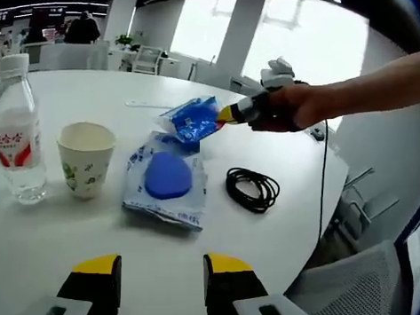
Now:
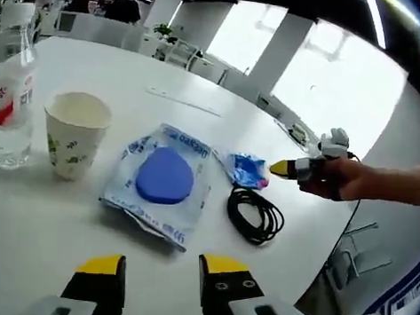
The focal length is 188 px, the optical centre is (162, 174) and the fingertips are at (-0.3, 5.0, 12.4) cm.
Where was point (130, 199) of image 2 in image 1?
[146, 200]
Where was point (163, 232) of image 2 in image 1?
[180, 219]
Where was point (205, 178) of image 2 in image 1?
[201, 169]
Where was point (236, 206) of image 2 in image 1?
[234, 185]
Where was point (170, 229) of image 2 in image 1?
[184, 216]
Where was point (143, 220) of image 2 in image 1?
[162, 214]
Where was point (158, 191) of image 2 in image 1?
[165, 188]
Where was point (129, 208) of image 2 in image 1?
[148, 207]
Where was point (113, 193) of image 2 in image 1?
[131, 199]
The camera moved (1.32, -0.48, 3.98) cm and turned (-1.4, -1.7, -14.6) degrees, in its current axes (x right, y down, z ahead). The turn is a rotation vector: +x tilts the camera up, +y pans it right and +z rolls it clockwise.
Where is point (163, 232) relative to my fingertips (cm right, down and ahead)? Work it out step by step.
Match in image 1: (180, 219)
Lens distortion: small
With the camera's turn undone = (180, 219) rotated by (1.4, 1.7, 14.6) degrees = (174, 218)
Disparity in y = 218 − 232 = -14 px
Pixels from centre = 218 − 174 = 44 px
Depth = (focal length × move down − pixels from centre × move ahead) ÷ disparity = (188 × (-0.48) − 44 × 3.98) ÷ (-14) = (-90.24 − 175.12) ÷ (-14) = -265.36 ÷ (-14) = 19.0 cm
Right of the camera ≈ 0.1 cm
Down from the camera ≈ 6.1 cm
Offset = (right, down, depth) − fingertips = (0.1, 6.1, 19.0) − (-0.3, 5.0, 12.4) = (0.4, 1.1, 6.6) cm
If I closed now, would that point be between the fingertips? no
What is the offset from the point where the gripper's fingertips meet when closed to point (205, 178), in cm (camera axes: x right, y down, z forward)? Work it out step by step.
Match in image 1: (201, 169)
Lens distortion: small
With the camera's turn undone = (201, 169) rotated by (1.4, 1.7, 14.6) degrees = (207, 175)
Disparity in y = 175 − 178 = -3 px, too small to triangulate
Estimated depth ≈ 29.1 cm
Right of the camera ≈ 6.8 cm
Down from the camera ≈ 0.7 cm
Offset = (right, down, depth) − fingertips = (6.8, 0.7, 29.1) − (-0.3, 5.0, 12.4) = (7.1, -4.3, 16.7) cm
If I closed now, would that point be between the fingertips? no
